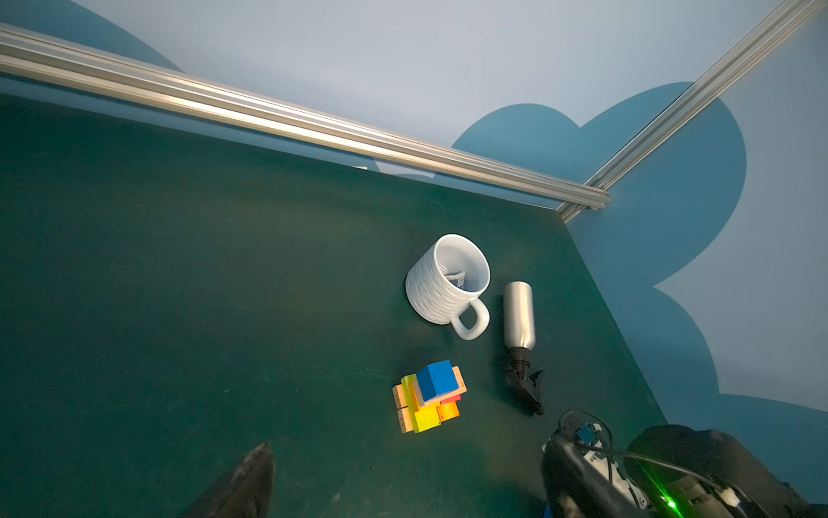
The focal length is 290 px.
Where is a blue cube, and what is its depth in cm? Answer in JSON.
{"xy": [435, 378], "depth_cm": 29.8}
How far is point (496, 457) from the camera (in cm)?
37.7
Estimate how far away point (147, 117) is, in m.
0.383
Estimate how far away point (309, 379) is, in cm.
32.8
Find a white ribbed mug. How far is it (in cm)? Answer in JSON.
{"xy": [441, 301], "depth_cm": 39.4}
